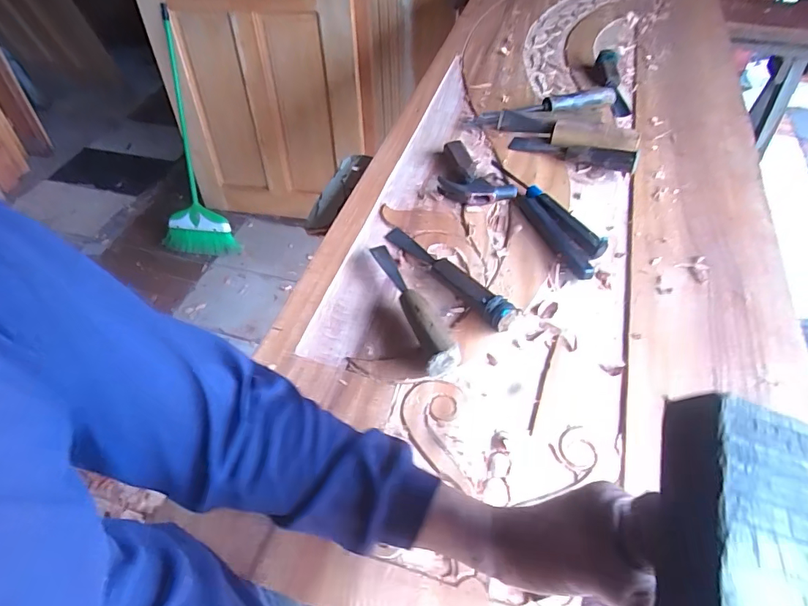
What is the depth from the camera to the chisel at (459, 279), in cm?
57.0
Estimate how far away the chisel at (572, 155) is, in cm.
71.1
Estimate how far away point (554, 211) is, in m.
0.635
